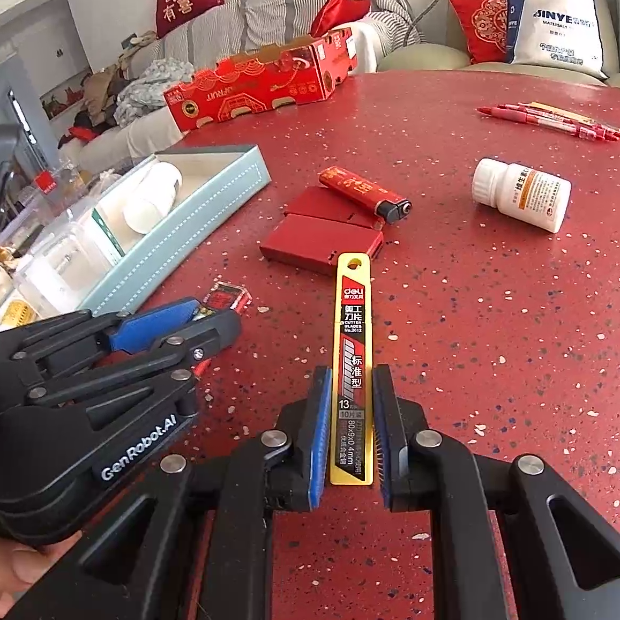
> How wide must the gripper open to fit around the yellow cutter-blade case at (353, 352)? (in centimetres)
about 1.5 cm
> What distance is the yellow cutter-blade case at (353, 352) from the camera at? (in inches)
about 4.9 in
